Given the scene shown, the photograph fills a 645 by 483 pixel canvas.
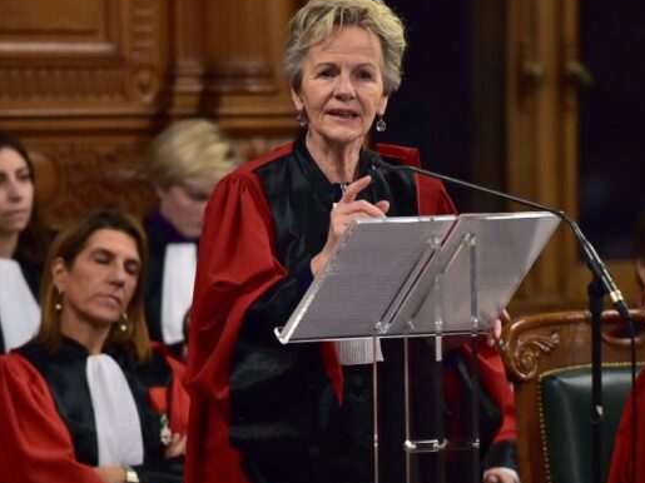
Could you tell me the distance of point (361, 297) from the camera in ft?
20.9

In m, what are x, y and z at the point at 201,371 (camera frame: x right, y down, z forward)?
(-0.23, 0.25, 7.03)

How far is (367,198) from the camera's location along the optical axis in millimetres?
7347

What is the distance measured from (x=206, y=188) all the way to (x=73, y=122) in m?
0.54

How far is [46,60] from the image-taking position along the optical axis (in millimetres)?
12095

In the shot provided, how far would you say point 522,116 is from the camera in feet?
47.5

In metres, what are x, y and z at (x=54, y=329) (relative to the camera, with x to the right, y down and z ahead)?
(-0.71, 0.23, 9.64)

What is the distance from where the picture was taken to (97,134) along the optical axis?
40.4 ft

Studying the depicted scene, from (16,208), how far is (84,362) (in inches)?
65.0

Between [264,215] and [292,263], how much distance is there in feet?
0.37

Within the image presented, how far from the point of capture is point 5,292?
36.5 ft

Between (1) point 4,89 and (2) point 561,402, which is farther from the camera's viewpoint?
(1) point 4,89

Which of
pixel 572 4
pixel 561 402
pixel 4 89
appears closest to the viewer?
pixel 561 402

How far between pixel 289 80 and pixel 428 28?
8.61 metres

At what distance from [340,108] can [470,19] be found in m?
8.20

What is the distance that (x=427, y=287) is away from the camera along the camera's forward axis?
648 centimetres

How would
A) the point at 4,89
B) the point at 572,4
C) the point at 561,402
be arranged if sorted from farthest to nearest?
the point at 572,4, the point at 4,89, the point at 561,402

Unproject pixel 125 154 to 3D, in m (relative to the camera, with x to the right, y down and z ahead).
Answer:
(-0.67, -0.30, 12.41)

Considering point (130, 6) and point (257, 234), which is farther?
point (130, 6)

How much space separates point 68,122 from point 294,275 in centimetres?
542

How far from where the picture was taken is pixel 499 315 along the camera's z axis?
269 inches

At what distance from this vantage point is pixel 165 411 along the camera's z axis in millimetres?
9848

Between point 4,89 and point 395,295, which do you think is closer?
point 395,295
